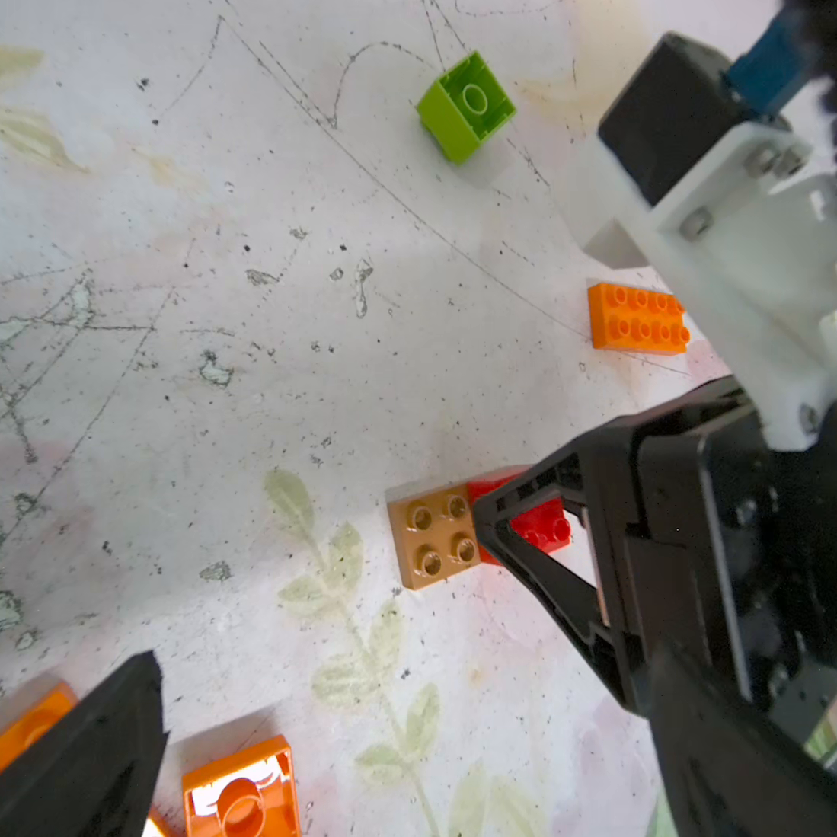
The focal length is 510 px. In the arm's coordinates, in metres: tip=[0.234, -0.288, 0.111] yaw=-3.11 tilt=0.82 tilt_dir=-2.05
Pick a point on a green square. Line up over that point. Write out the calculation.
Green square: pixel (465, 105)
Going straight down, the gripper lands at: (279, 605)
Offset right in the image ≈ 0.066 m
Offset up in the image ≈ 0.193 m
Image right, in the arm's axes = (cos(yaw), sin(yaw)) = (cos(-3.11), sin(-3.11)) = (-1.000, -0.032)
Image up, in the arm's axes = (-sin(yaw), cos(yaw)) = (0.032, -1.000)
Move = offset right * image right + offset up * image up = 0.066 * (-1.000, -0.032) + 0.193 * (0.032, -1.000) = (-0.060, -0.195) m
Target = tip + move = (0.234, -0.288) + (-0.060, -0.195) = (0.174, -0.483) m
Length of the move = sqrt((-0.060)^2 + (-0.195)^2) = 0.204 m
Lined up to begin with (within 0.02 m)? 0.204 >= 0.02, so no
